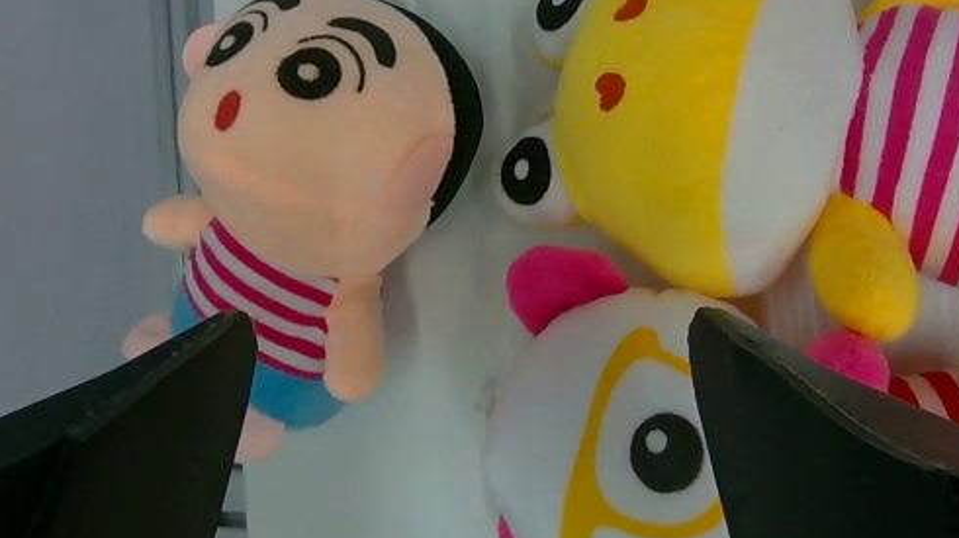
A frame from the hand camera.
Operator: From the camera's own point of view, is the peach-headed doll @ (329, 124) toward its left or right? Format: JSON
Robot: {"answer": "left"}
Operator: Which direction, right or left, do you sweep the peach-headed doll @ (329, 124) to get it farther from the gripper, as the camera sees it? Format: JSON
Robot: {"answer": "left"}
